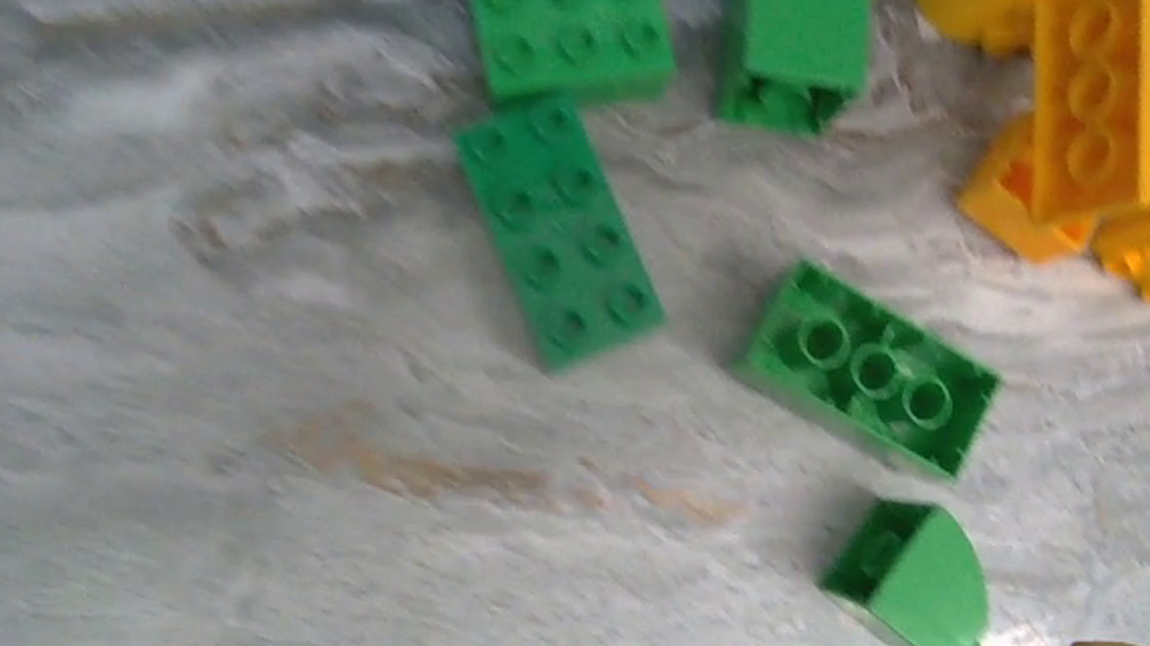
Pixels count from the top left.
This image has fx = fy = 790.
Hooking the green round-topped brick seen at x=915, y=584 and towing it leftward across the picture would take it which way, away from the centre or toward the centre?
toward the centre
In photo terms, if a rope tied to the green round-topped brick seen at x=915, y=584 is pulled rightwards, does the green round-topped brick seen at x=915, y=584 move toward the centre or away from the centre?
away from the centre
